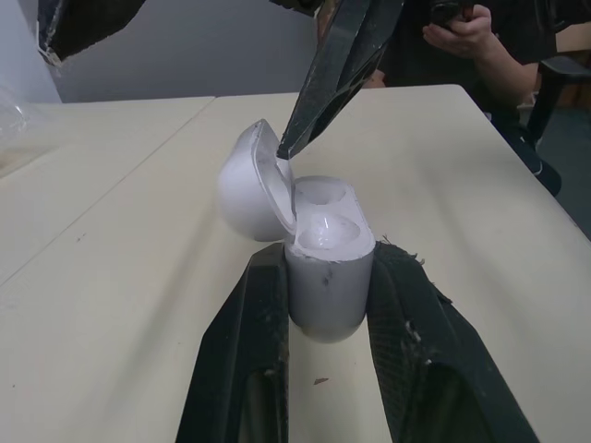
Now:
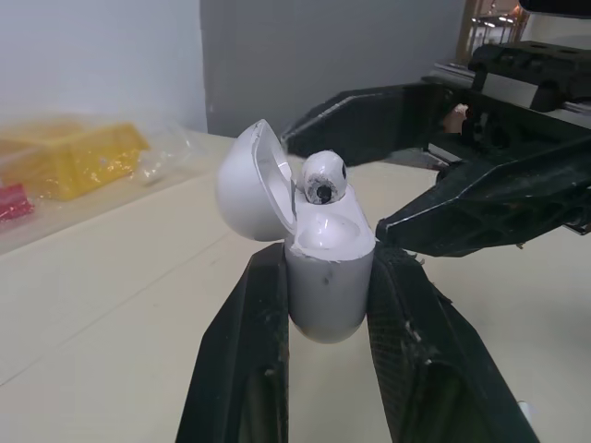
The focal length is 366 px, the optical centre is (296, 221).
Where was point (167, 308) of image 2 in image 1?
[26, 304]
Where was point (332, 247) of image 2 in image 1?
moved
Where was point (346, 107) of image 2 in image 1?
moved
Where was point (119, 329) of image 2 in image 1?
out of view
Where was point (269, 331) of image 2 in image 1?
on the gripper
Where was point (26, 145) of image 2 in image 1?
out of view
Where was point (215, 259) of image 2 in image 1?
[82, 236]
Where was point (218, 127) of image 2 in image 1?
[73, 94]
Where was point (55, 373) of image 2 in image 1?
out of view
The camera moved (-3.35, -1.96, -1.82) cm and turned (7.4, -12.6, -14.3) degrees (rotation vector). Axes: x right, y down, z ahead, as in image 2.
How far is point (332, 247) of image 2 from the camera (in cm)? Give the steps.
In image 1: it moved, so can't triangulate
Depth by eye ≈ 7.5 cm
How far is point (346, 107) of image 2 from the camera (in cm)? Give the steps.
In image 1: it moved, so can't triangulate
Depth by eye ≈ 11.4 cm
